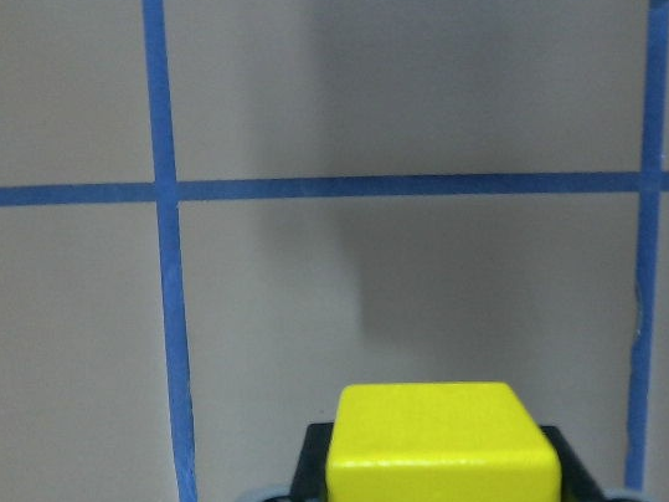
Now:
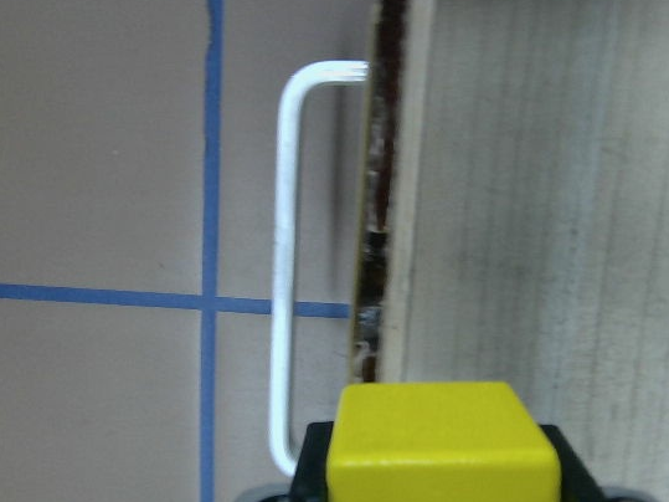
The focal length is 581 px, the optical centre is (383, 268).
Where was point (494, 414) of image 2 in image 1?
moved
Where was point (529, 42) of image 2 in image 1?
out of view
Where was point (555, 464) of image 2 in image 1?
on the gripper
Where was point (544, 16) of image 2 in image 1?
out of view
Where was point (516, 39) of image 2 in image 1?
out of view
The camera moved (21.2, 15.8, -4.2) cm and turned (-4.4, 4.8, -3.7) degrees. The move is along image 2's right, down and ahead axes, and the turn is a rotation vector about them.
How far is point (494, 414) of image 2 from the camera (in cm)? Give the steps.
Same point in image 1: it moved, so can't triangulate
Depth ≈ 14.3 cm
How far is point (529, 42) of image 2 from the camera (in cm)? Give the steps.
Same point in image 1: out of view, so can't triangulate
Depth ≈ 23.5 cm
